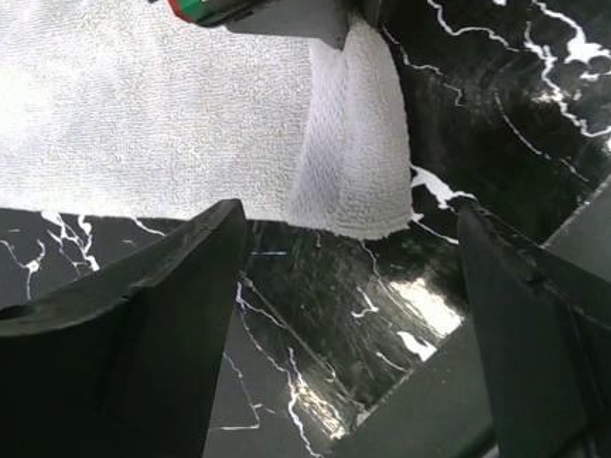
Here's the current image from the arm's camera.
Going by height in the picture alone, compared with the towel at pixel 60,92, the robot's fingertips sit lower.
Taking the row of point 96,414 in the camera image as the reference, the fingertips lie above it.
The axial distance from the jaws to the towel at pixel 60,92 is 3.6 in.
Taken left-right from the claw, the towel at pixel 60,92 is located 5.1 in left.
